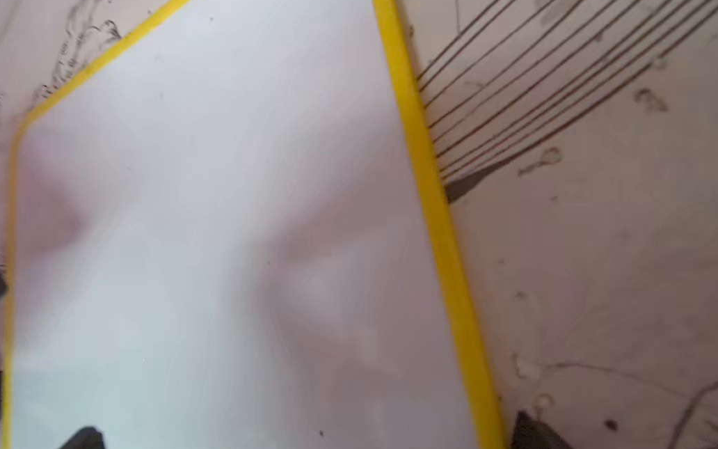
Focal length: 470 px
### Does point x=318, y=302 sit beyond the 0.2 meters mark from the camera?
no

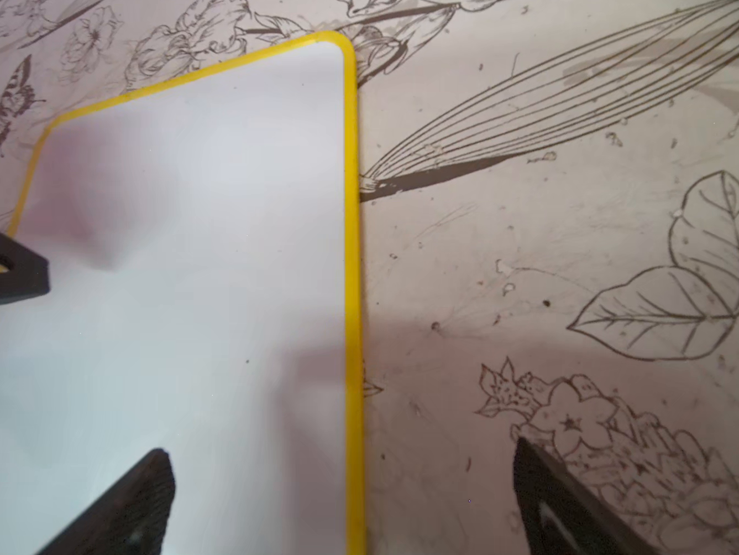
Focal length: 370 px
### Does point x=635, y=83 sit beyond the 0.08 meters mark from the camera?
yes

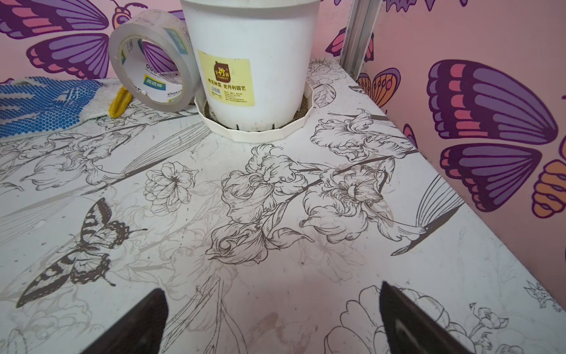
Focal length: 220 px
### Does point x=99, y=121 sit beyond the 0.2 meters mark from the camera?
yes

